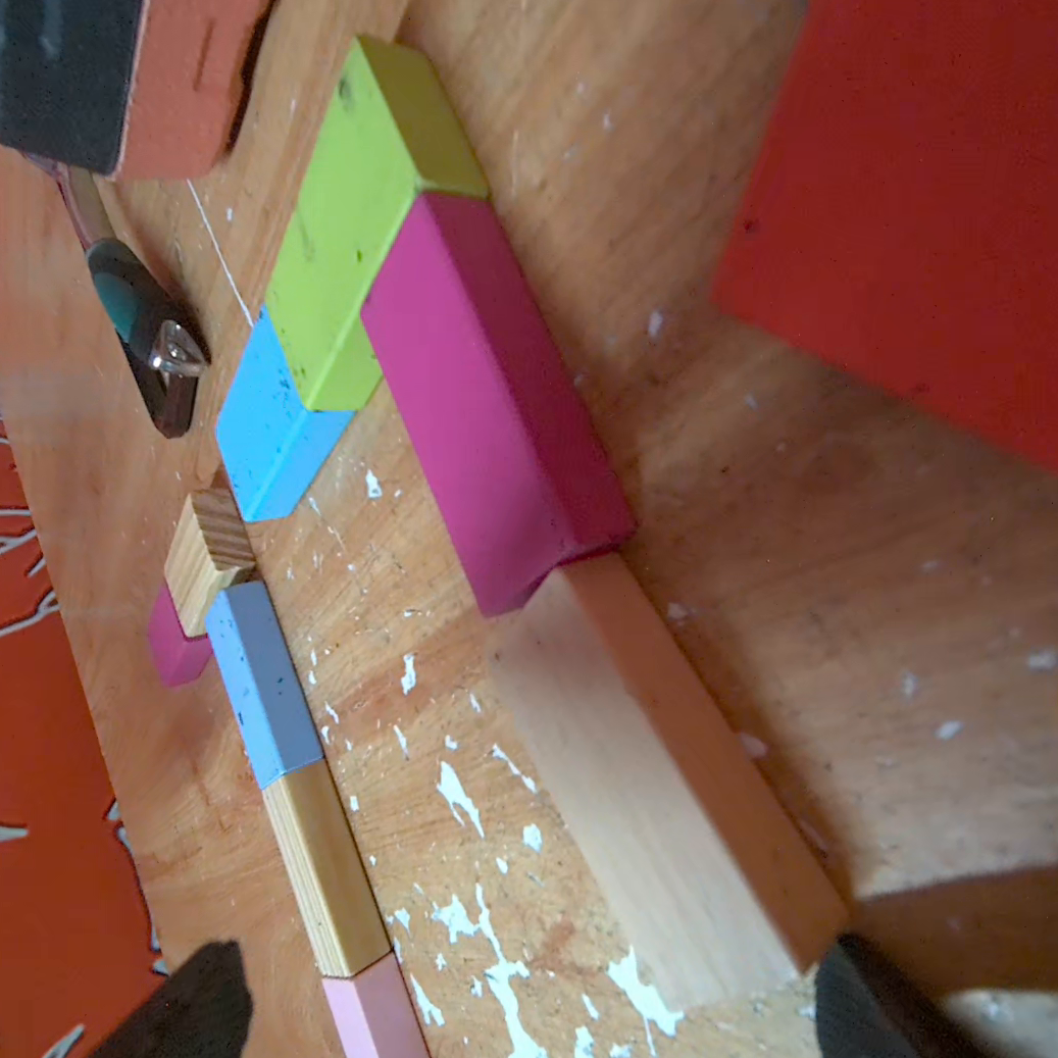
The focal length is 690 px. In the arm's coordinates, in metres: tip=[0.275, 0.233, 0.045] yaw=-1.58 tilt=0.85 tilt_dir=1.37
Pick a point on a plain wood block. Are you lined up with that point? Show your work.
Plain wood block: pixel (638, 794)
Where the gripper would land if it went straight down: (632, 907)
Error right in the picture ≈ 0.000 m
Error up in the picture ≈ 0.019 m
Picture right, in the arm's axes = (cos(yaw), sin(yaw)) = (cos(-1.58), sin(-1.58)) = (-0.009, -1.000)
Picture up, in the arm's axes = (-sin(yaw), cos(yaw)) = (1.000, -0.009)
Move = error right * picture right + error up * picture up = 0.000 * (-0.009, -1.000) + 0.019 * (1.000, -0.009) = (0.019, 0.000) m
Target = tip + move = (0.275, 0.233) + (0.019, 0.000) = (0.294, 0.233) m
Distance to move = sqrt(0.019^2 + 0.000^2) = 0.019 m
Lined up (within 0.02 m)? 0.019 < 0.02, so yes
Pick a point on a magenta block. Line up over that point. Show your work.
Magenta block: pixel (488, 400)
Where the gripper would land if it went straight down: (632, 907)
Error right in the picture ≈ -0.033 m
Error up in the picture ≈ 0.070 m
Picture right, in the arm's axes = (cos(yaw), sin(yaw)) = (cos(-1.58), sin(-1.58)) = (-0.009, -1.000)
Picture up, in the arm's axes = (-sin(yaw), cos(yaw)) = (1.000, -0.009)
Move = error right * picture right + error up * picture up = -0.033 * (-0.009, -1.000) + 0.070 * (1.000, -0.009) = (0.070, 0.032) m
Target = tip + move = (0.275, 0.233) + (0.070, 0.032) = (0.345, 0.265) m
Distance to move = sqrt(0.070^2 + 0.032^2) = 0.077 m
Lined up to begin with (within 0.02 m)? 0.077 >= 0.02, so no
